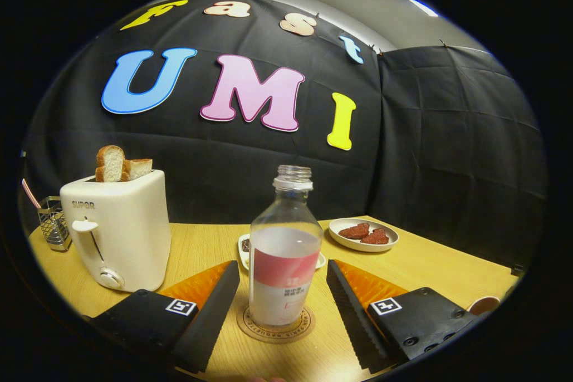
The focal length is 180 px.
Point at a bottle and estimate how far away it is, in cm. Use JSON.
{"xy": [285, 248], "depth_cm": 12.5}
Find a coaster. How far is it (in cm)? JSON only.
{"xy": [275, 325], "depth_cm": 14.3}
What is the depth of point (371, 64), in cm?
85.8
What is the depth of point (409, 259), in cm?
34.0
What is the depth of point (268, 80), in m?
0.521
